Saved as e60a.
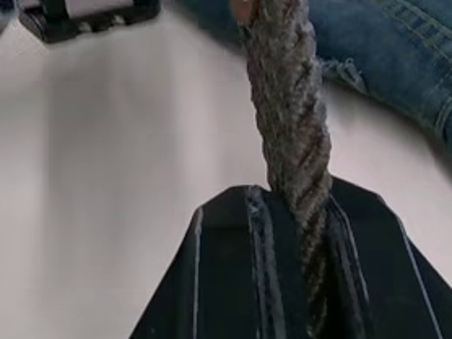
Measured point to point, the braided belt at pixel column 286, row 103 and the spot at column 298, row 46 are 0.8 centimeters apart.
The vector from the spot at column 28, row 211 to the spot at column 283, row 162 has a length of 24.4 centimeters.
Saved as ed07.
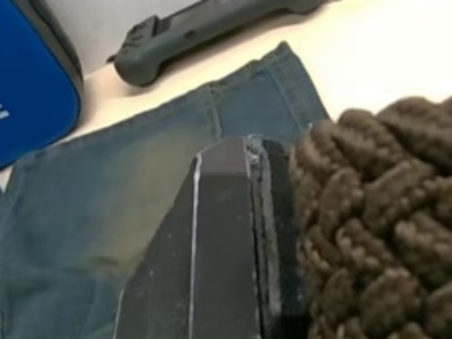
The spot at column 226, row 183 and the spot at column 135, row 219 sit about 41.8 centimeters from each other.
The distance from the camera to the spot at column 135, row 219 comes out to 48.5 centimeters.
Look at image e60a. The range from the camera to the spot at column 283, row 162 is 8.1 centimeters.
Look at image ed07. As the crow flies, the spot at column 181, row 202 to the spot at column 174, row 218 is 0.2 centimeters.
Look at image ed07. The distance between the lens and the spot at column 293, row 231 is 6.8 centimeters.
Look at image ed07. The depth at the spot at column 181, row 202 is 7.5 centimeters.
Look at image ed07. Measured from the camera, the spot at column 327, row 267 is 6.5 centimeters away.
